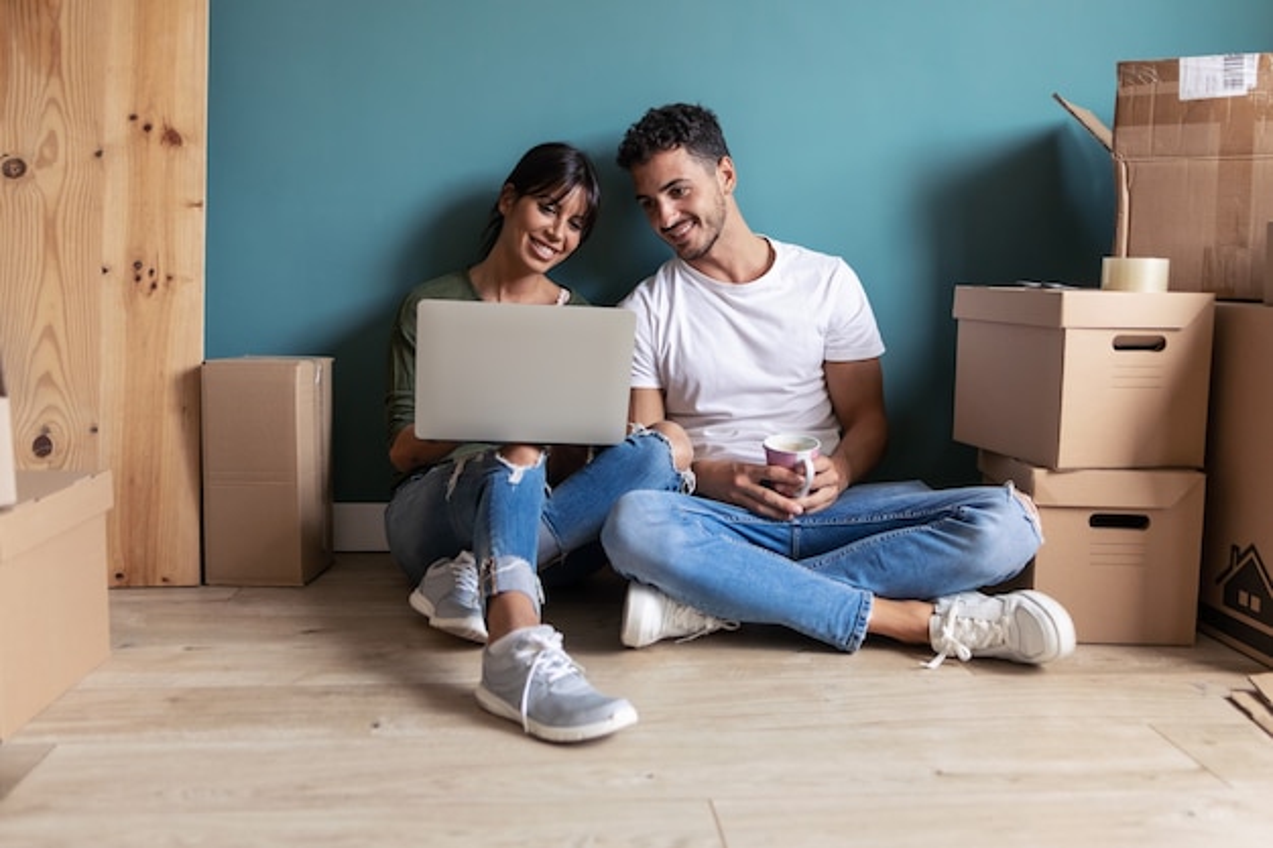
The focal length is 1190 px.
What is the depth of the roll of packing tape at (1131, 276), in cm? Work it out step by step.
Opposite edges: (1101, 272), (1169, 275)
Real size ≈ 11.1 cm
Apparent size = √((1169 - 1101)² + (275 - 272)²) = 68 px
Depth = focal length · real size / apparent size = 1190 · 11.1 / 68 = 194.2 cm
